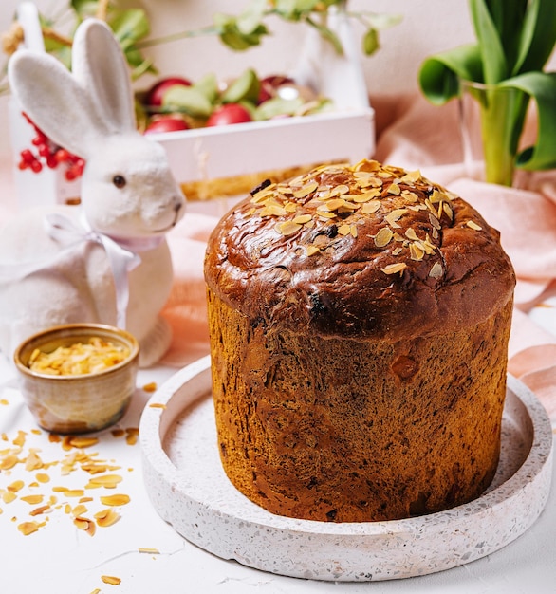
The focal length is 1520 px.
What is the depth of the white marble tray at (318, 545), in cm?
67.4
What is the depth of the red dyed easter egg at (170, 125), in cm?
102.3
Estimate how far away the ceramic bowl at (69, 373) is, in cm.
78.1
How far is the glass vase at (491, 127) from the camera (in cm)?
101.5
